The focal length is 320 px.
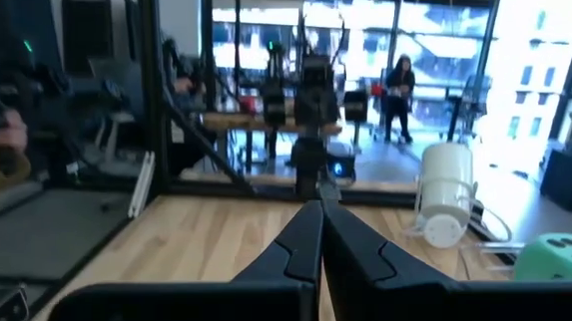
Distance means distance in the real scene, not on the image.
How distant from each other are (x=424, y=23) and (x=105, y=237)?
14.909ft

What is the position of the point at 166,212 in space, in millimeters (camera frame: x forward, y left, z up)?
(717, 261, -114)

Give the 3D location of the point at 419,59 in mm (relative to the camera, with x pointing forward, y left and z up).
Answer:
(4240, -1762, 1334)

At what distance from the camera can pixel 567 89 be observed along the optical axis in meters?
3.812

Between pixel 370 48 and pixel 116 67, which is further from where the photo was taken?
pixel 370 48

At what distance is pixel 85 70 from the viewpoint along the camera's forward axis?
269.9cm

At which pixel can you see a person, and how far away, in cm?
[403,80], 430.7 cm

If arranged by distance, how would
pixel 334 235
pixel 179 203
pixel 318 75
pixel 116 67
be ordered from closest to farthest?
pixel 334 235
pixel 318 75
pixel 179 203
pixel 116 67

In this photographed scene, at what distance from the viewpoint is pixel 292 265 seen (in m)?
0.065

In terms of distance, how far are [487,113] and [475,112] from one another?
0.150 meters

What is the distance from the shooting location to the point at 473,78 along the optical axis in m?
4.181

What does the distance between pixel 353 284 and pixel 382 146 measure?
4.390 metres

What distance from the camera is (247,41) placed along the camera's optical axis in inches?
156.76

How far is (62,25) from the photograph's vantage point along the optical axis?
266.7 cm

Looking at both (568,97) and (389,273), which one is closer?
(389,273)

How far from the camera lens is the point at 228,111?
2.057m

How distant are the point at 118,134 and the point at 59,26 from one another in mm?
1264

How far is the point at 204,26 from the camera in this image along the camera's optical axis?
8.066ft
